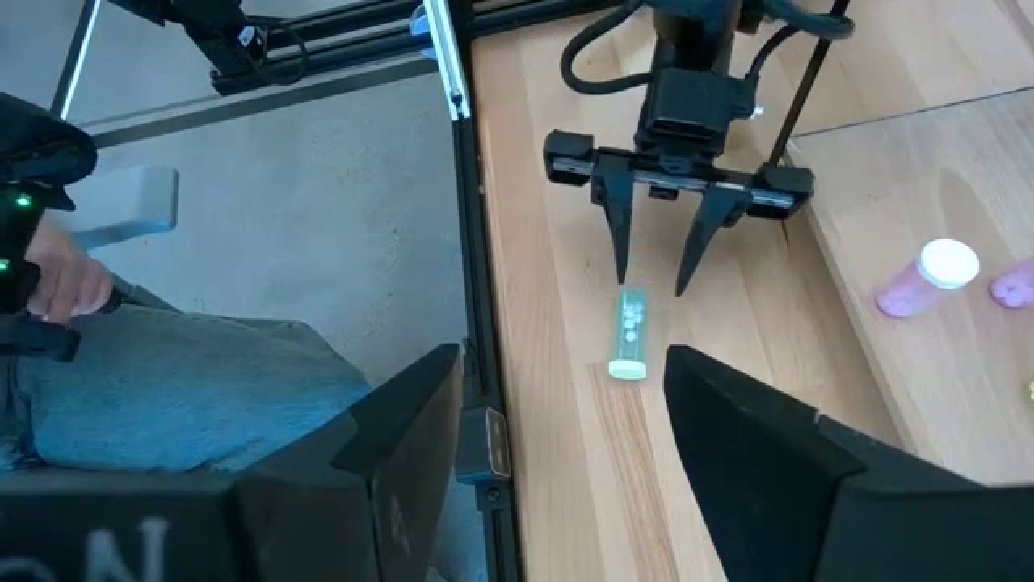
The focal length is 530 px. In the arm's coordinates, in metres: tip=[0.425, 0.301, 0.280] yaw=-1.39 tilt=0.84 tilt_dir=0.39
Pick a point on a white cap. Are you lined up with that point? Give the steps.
White cap: at (949, 261)
Spot straight below the gripper: (625, 499)
Offset right in the image ≈ 0.185 m
Offset up in the image ≈ 0.110 m
Image right, in the arm's axes = (cos(yaw), sin(yaw)) = (cos(-1.39), sin(-1.39)) = (0.180, -0.984)
Image up, in the arm's axes = (-sin(yaw), cos(yaw)) = (0.984, 0.180)
Move = offset right · image right + offset up · image up = 0.185 · (0.180, -0.984) + 0.110 · (0.984, 0.180) = (0.142, -0.162) m
Target = tip + move = (0.425, 0.301) + (0.142, -0.162) = (0.567, 0.139) m
Length of the move = √(0.142² + (-0.162)²) = 0.215 m
Lined up (within 0.02 m)? 0.215 ≥ 0.02, so no
